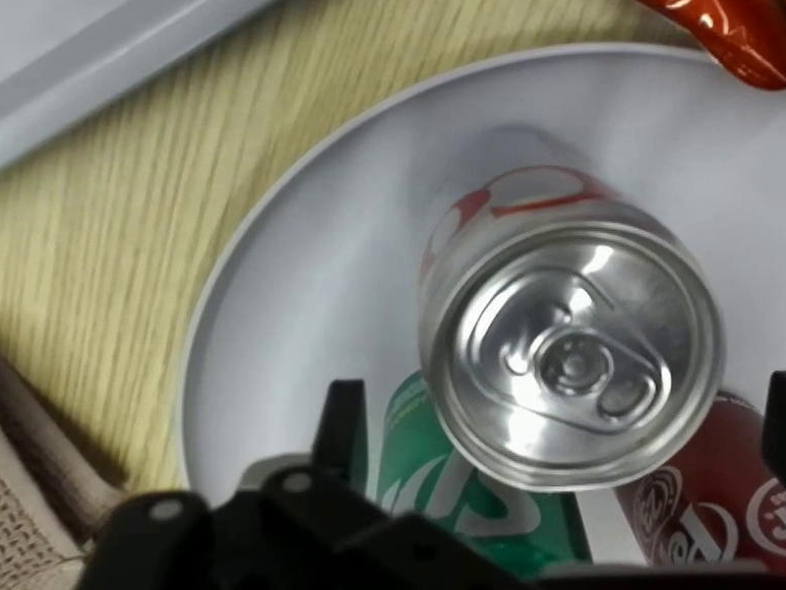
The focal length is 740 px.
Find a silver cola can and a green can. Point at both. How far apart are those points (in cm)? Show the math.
Silver cola can: at (570, 326), depth ≈ 13.3 cm
Green can: at (522, 526), depth ≈ 16.6 cm
Offset across the image ≈ 4.5 cm
Depth offset = 16.6 - 13.3 = 3.3 cm
Total distance = √(offset across the image² + depth offset²) = √(4.5² + 3.3²) = 5.6 cm
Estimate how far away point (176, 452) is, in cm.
24.5
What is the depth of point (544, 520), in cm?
17.2
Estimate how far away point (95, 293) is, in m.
0.243
